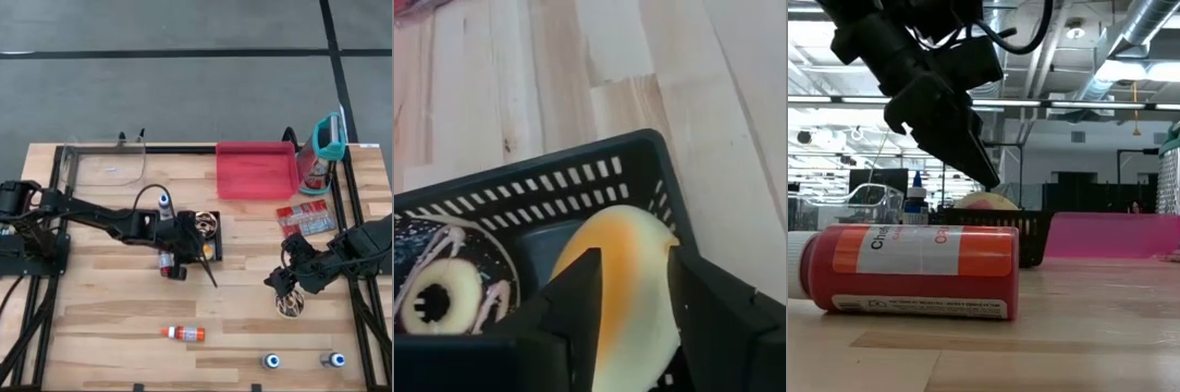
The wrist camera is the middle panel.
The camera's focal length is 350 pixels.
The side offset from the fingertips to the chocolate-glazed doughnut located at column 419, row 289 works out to 9 cm to the left.
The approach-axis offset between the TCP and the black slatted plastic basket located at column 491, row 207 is 7 cm.
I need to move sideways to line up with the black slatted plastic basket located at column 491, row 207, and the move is 7 cm to the left.
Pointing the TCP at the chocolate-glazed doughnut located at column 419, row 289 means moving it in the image down.
